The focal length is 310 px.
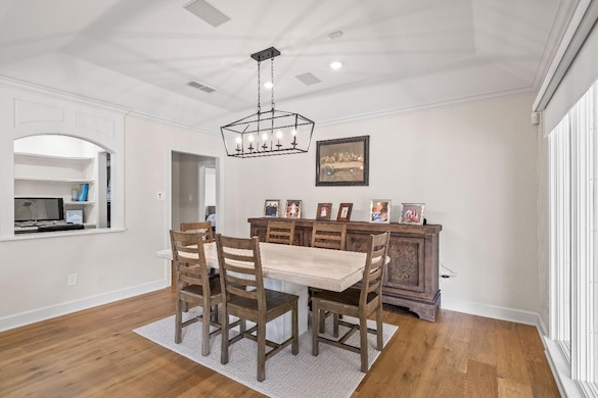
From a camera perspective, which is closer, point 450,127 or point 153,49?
point 153,49

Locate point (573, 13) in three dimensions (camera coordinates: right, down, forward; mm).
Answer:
(1398, -941, 1572)

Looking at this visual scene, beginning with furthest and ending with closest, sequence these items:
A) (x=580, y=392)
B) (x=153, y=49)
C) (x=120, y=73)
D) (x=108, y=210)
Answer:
(x=108, y=210) > (x=120, y=73) > (x=153, y=49) > (x=580, y=392)

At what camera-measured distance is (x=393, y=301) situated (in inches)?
133

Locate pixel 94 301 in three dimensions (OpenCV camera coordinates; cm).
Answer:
(-239, 121, 355)

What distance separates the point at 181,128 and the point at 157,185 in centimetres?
94

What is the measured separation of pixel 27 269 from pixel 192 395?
2371mm

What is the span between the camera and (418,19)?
7.43 feet

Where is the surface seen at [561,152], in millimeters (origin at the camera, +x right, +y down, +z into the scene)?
(2034, -357, 2370)

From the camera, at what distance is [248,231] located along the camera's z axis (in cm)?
528

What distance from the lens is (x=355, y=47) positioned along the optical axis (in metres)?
2.69

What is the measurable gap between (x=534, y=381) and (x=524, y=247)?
4.73ft

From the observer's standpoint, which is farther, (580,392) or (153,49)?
(153,49)

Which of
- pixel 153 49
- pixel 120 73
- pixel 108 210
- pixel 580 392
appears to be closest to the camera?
pixel 580 392

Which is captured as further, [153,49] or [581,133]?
[153,49]

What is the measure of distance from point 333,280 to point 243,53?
2.18 meters

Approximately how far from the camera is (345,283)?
1.99 m

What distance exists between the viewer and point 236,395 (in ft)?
6.45

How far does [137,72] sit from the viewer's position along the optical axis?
129 inches

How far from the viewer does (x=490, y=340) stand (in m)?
2.74

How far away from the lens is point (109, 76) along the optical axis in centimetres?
326

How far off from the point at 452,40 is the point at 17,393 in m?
4.09

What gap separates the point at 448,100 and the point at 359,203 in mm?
1604
